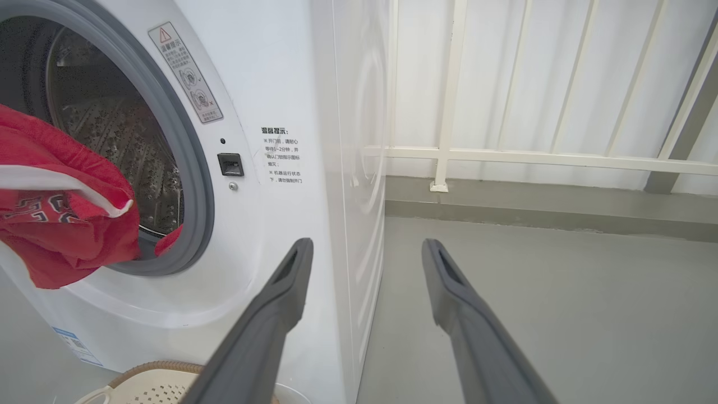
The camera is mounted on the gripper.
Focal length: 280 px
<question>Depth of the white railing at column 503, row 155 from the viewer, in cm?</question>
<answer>In camera coordinates, the white railing at column 503, row 155 has a depth of 107.9 cm.</answer>
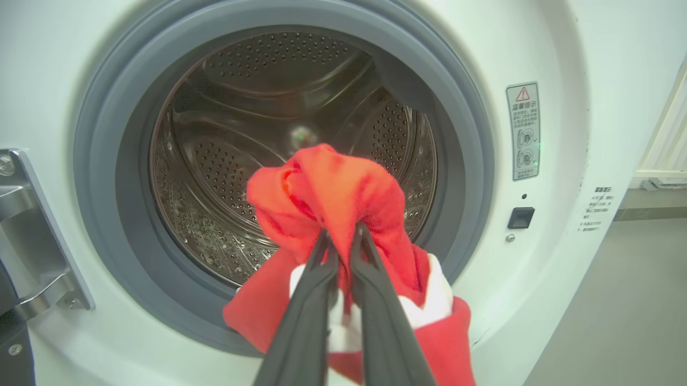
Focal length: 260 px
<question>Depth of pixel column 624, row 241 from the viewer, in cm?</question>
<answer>In camera coordinates, pixel column 624, row 241 has a depth of 109.4 cm.</answer>
